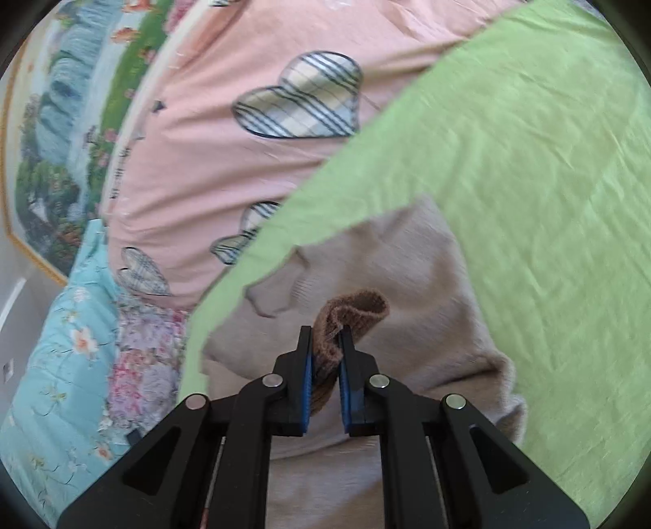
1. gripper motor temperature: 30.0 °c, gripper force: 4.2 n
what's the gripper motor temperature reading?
the gripper motor temperature is 30.0 °c.
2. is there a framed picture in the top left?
yes, there's a framed picture up in the top left corner.
3. distance camera the spot at pixel (444, 427)
(in inches) Roughly is fine.
2 inches
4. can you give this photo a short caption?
gripper holding a piece of clothing over a bed
5. Camera distance of the spot at pixel (452, 171)? (in inches) Roughly is fine.
9 inches
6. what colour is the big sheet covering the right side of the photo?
light green
7. What's the depth of the sweater at (354, 313) in this frame? (in inches) Roughly is fine.
5 inches
